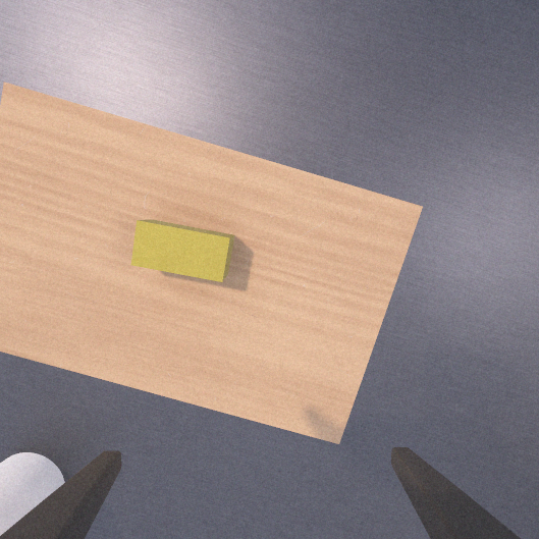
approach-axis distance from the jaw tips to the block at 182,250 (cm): 15.5
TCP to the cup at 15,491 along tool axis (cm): 15.6
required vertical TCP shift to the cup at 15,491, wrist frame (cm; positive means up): -11.9
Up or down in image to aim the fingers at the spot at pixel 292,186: up
